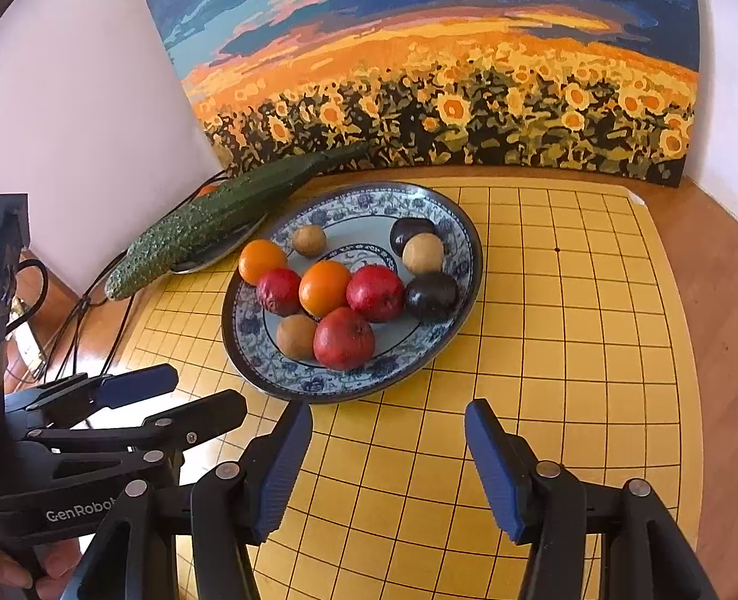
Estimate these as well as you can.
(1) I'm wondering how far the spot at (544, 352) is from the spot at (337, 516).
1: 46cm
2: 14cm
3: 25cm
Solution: 2
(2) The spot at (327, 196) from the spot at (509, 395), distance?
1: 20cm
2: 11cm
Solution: 1
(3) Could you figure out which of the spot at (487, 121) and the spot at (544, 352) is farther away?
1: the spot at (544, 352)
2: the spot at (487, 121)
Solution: 2
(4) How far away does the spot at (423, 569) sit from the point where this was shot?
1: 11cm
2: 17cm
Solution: 1
